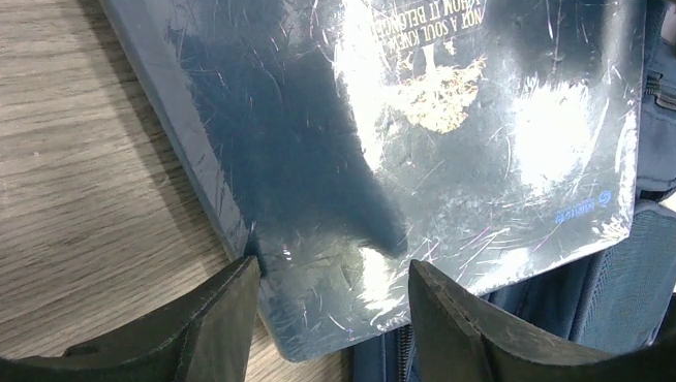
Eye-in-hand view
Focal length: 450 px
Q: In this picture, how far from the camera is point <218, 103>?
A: 0.123 metres
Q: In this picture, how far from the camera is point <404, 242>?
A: 0.150 metres
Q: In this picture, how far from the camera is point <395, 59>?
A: 0.126 metres
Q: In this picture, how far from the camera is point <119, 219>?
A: 0.134 metres
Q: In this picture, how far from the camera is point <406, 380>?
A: 0.206 metres
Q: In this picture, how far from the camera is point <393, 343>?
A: 0.200 metres
